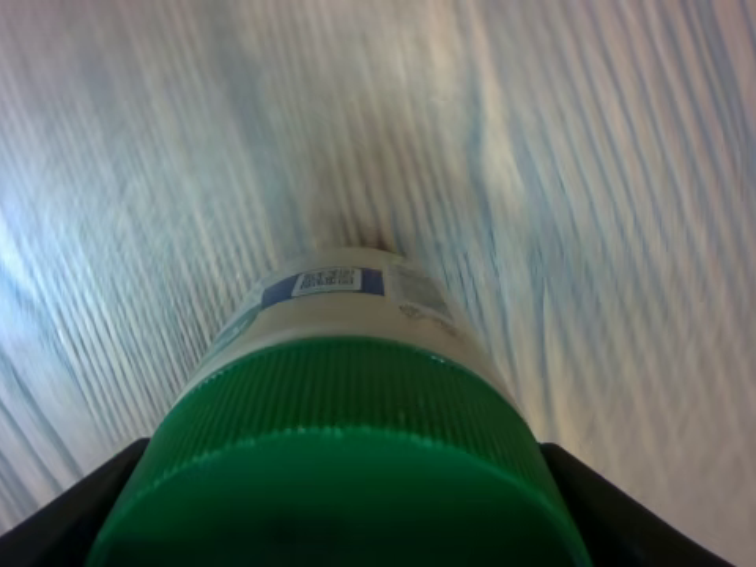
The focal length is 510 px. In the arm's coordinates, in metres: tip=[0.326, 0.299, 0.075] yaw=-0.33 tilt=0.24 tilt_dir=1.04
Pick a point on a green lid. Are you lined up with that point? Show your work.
Green lid: pixel (342, 455)
Going straight down, the gripper lands at: (350, 337)
Gap right in the picture: about -0.004 m
Gap up in the picture: about 0.020 m (as if seen from straight overhead; perspective puts the point's pixel below the landing spot)
Picture right, in the arm's axes = (cos(yaw), sin(yaw)) = (cos(-0.33), sin(-0.33)) = (0.946, -0.324)
Picture up, in the arm's axes = (-sin(yaw), cos(yaw)) = (0.324, 0.946)
Move = gap right * picture right + gap up * picture up = -0.004 * (0.946, -0.324) + 0.020 * (0.324, 0.946) = (0.003, 0.020) m
Target = tip + move = (0.326, 0.299) + (0.003, 0.020) = (0.329, 0.319) m
Length of the move = sqrt(0.003^2 + 0.020^2) = 0.02022 m
Lined up (within 0.02 m)? 0.02022 >= 0.02, so no
